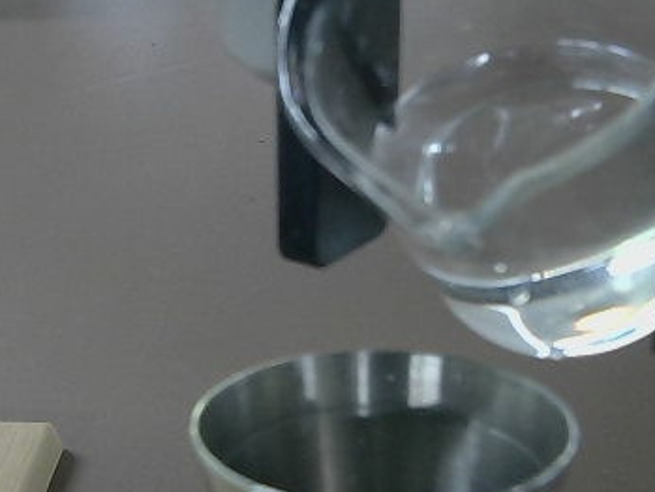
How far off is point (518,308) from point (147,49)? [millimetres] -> That's roughly 569 millimetres.
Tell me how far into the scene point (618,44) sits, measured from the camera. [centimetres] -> The depth is 10.0 centimetres.
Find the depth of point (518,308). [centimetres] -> I'd estimate 10.7 centimetres.
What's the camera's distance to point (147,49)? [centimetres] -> 63.3 centimetres.
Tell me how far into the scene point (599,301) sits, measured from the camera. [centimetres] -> It's 10.5 centimetres away.
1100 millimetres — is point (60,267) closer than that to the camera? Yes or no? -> Yes
